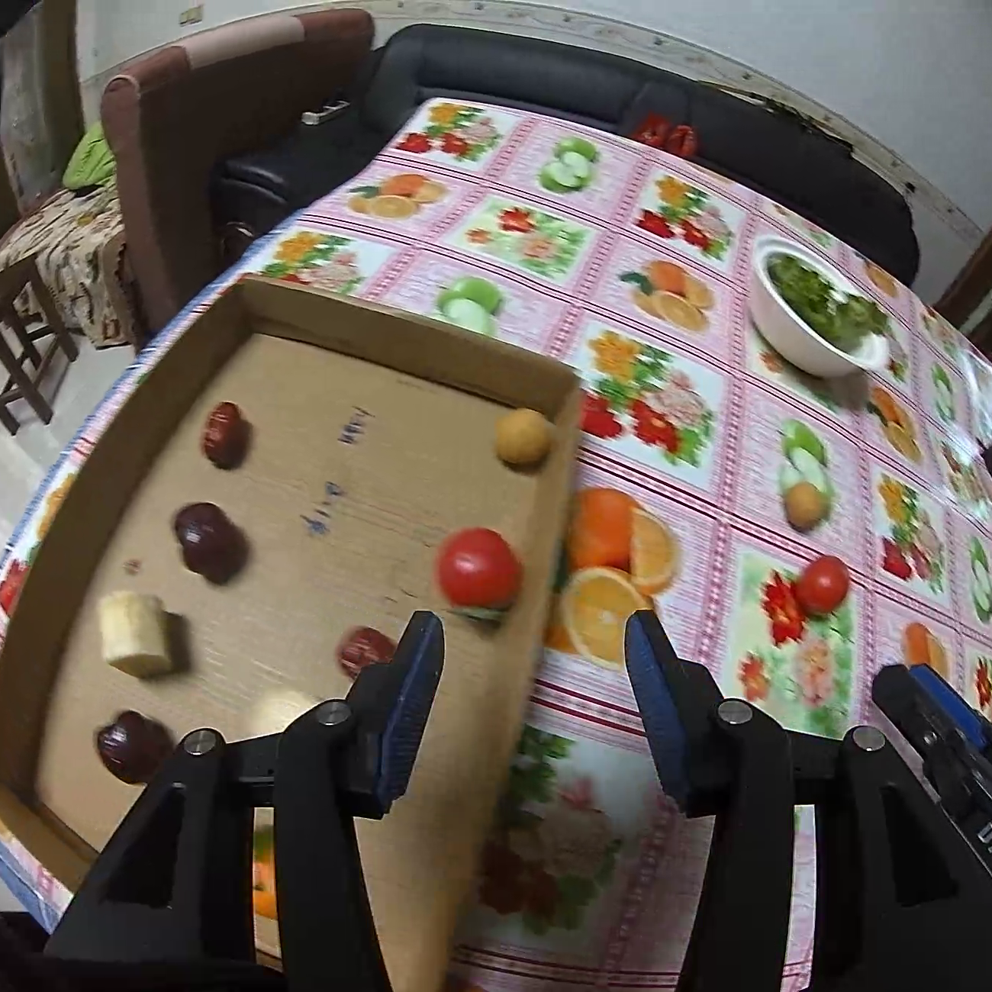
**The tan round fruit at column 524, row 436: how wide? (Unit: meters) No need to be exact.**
0.03

